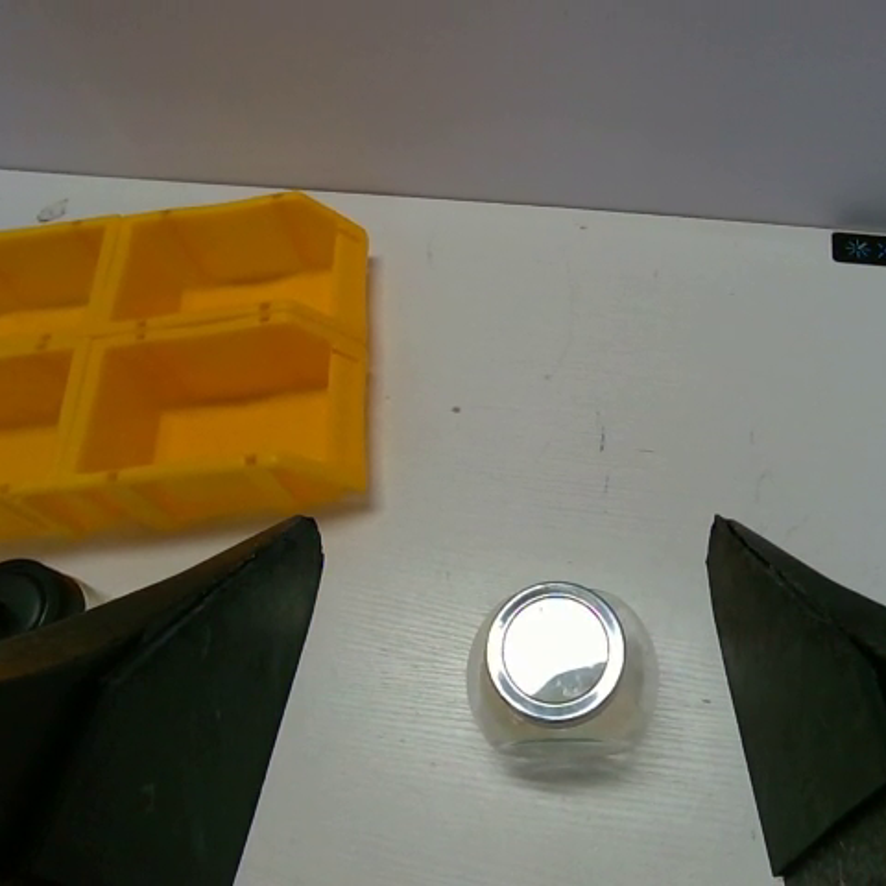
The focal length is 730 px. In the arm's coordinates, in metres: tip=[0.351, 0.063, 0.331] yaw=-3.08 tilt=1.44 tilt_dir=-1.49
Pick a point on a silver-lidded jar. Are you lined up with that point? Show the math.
Silver-lidded jar: at (562, 659)
Spot straight below the gripper: (568, 741)
Offset right in the picture ≈ -0.002 m
Offset up in the picture ≈ 0.033 m
Picture right, in the arm's axes = (cos(yaw), sin(yaw)) = (cos(-3.08), sin(-3.08)) = (-0.998, -0.062)
Picture up, in the arm's axes = (-sin(yaw), cos(yaw)) = (0.062, -0.998)
Move = offset right × picture right + offset up × picture up = -0.002 × (-0.998, -0.062) + 0.033 × (0.062, -0.998) = (0.004, -0.033) m
Target = tip + move = (0.351, 0.063) + (0.004, -0.033) = (0.355, 0.030) m
Distance to move = √(0.004² + (-0.033)²) = 0.033 m
Lined up (within 0.02 m)? 0.033 ≥ 0.02, so no
